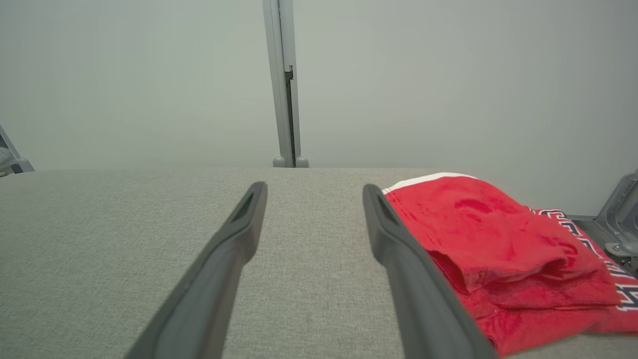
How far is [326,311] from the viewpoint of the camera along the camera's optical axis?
21.2 cm

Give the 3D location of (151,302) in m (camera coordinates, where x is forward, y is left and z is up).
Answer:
(0.221, 0.155, -0.117)

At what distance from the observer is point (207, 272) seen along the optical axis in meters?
0.066

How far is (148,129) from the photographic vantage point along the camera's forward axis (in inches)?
28.59

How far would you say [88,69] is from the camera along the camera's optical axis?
2.098 ft

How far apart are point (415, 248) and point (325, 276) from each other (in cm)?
18.4

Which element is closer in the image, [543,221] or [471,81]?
[543,221]

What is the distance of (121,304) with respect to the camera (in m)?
0.218

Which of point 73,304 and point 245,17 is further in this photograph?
point 245,17

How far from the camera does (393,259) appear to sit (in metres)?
0.078

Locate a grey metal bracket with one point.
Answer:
[620, 214]

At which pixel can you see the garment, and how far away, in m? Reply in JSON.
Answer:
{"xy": [498, 249], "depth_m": 0.195}

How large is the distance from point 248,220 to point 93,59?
858mm

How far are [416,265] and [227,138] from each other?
2.395 ft

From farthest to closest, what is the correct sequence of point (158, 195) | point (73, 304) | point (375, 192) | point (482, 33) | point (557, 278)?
1. point (482, 33)
2. point (158, 195)
3. point (73, 304)
4. point (557, 278)
5. point (375, 192)

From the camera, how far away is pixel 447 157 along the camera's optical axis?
0.703 metres

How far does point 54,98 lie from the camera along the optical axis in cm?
69.1

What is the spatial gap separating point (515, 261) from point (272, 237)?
0.232 meters

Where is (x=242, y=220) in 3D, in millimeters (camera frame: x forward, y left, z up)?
(84, 26, -15)
